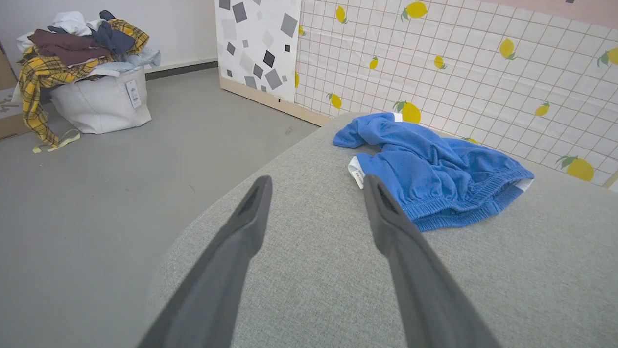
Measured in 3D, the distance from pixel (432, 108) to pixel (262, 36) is 0.841 m.
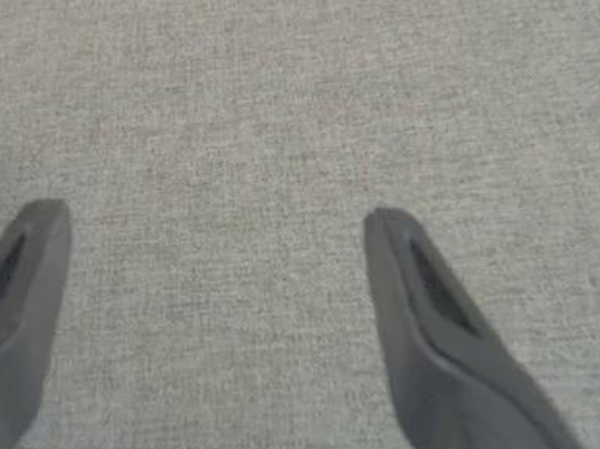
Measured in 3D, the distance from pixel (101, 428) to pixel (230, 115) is 0.082 m.
